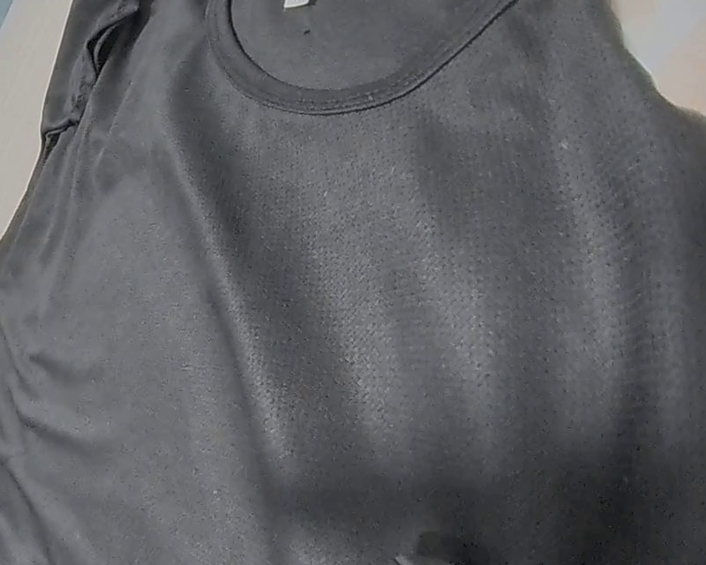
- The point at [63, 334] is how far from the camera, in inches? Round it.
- 9 in
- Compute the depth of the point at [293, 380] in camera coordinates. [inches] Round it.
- 5 in
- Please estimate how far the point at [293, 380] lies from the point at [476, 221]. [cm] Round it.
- 6 cm
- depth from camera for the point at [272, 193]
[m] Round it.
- 0.15 m
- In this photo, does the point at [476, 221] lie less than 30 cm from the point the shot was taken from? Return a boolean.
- True
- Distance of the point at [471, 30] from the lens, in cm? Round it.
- 13 cm
